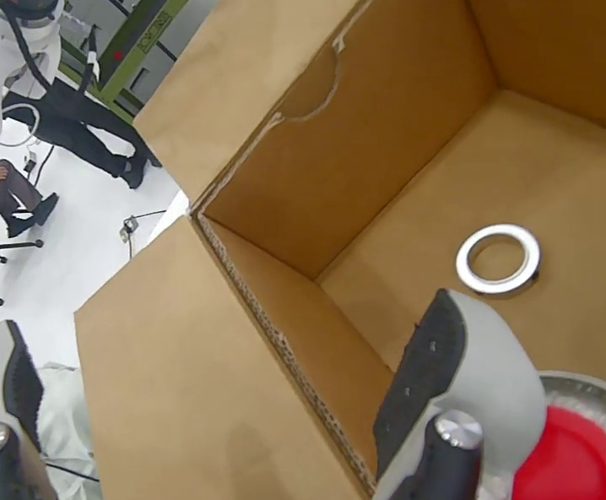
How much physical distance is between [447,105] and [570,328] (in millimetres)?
186

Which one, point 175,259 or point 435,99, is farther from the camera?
point 435,99

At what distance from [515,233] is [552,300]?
1.94 inches

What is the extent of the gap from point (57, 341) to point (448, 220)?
6.468ft

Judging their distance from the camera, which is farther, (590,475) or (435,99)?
(435,99)

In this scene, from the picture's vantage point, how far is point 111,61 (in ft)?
5.01

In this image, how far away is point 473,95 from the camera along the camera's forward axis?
35.6 cm

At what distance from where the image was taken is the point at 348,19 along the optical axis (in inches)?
10.79

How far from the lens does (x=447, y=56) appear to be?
0.32 m

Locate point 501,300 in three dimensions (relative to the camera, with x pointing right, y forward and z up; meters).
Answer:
(0.133, 0.299, -0.035)

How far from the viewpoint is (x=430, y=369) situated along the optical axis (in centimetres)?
9.5

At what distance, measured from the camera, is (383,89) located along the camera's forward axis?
0.31m

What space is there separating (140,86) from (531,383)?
188.7 cm

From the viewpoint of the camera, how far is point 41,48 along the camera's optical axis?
0.35 meters

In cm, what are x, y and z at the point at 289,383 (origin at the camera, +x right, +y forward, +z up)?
(-0.8, 18.2, -6.1)

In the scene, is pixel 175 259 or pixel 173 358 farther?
pixel 175 259

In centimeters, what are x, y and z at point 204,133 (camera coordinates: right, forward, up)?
(-7.6, 30.7, 8.7)

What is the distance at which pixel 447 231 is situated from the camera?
0.34 metres

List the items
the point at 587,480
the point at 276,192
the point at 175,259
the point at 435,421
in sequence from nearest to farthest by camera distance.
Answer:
the point at 435,421 → the point at 587,480 → the point at 175,259 → the point at 276,192

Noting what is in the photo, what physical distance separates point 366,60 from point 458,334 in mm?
244

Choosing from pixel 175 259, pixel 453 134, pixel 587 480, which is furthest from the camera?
pixel 453 134

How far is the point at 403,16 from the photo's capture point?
0.941 feet

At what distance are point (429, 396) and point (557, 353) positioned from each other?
0.22m
